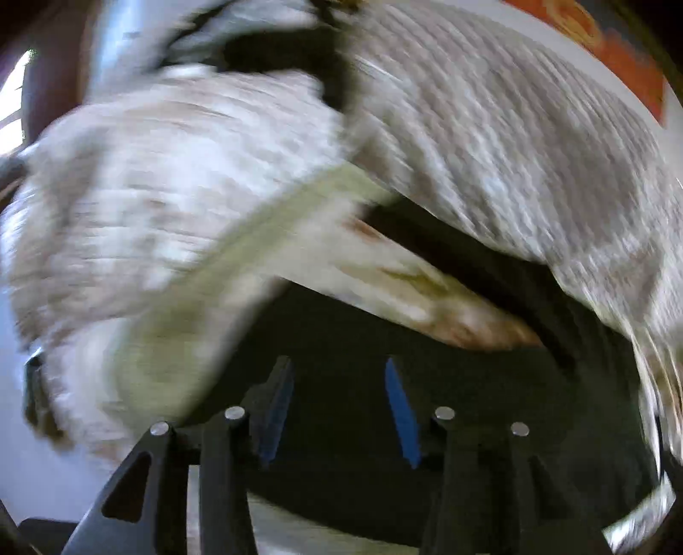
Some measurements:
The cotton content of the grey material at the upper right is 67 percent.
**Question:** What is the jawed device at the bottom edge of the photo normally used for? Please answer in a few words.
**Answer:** Grasping and holding objects

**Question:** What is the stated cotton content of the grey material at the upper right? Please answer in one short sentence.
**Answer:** The stated cotton content is 67 percent.

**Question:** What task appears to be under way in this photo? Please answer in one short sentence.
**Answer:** A gripper appears to be handling a piece of black fabric among heaped soft textiles.

**Question:** So how far away from us is the quilted cover at pixel (512, 141) in this picture, in m? Roughly is fine. Use a full sentence.
**Answer:** The quilted cover at pixel (512, 141) lies at roughly 0.35 m from the camera.

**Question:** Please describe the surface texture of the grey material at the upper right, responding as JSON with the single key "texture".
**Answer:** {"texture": "ridged"}

**Question:** Depth to pixel (533, 363), please. (in m) Roughly is fine. Use a full sentence.
**Answer:** The distance from the camera to pixel (533, 363) is 0.21 m.

